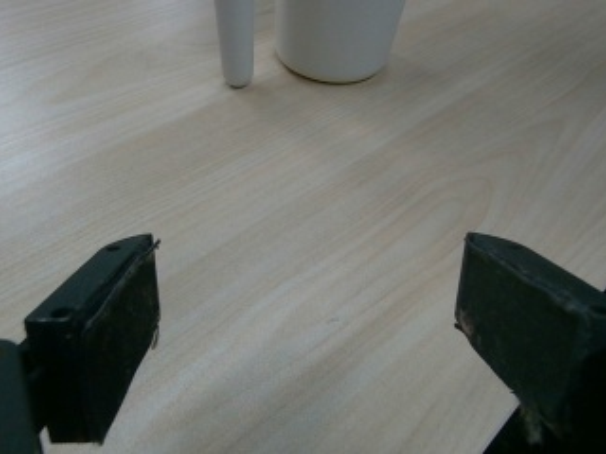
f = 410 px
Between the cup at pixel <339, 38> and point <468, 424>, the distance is 19 cm.
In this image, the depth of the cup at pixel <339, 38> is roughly 22 cm.
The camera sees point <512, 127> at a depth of 23 cm.
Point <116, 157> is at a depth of 19 cm.
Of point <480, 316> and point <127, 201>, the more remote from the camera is point <127, 201>.
